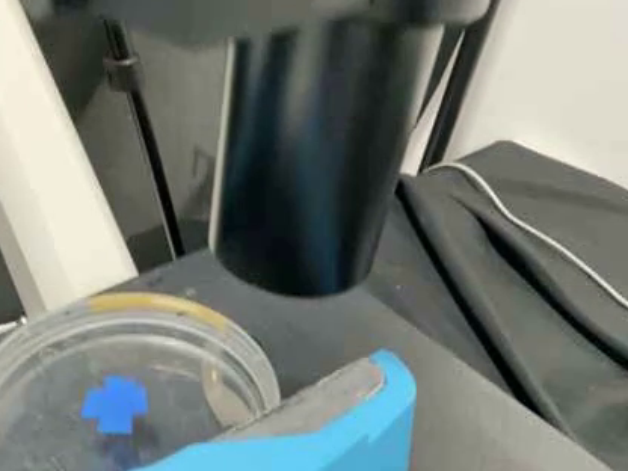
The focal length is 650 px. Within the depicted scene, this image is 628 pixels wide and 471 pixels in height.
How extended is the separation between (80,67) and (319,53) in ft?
2.708

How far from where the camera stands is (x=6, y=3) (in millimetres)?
284

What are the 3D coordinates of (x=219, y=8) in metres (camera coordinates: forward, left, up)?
(0.092, 0.013, 0.031)

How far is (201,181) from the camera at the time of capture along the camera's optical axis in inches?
41.36

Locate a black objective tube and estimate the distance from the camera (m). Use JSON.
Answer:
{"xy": [302, 165], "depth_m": 0.148}

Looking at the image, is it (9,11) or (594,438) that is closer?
(9,11)

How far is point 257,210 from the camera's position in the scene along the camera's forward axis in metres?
0.156

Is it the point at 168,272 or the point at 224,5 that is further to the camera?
the point at 168,272

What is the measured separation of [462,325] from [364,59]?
19.81 inches

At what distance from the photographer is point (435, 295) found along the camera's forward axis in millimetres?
639

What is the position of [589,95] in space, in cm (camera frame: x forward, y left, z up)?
(89.1, -35.9, 18.1)

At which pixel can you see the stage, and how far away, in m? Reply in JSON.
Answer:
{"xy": [477, 453], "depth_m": 0.238}

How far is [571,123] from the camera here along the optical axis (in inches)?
36.11

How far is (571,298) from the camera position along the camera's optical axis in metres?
0.647

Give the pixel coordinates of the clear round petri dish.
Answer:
[40,429]

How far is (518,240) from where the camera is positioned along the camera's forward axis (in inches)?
27.63

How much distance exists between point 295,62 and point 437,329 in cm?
49.0

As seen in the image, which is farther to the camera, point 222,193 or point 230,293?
point 230,293

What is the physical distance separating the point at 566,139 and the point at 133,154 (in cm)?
62.5

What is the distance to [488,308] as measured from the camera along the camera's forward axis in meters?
0.606
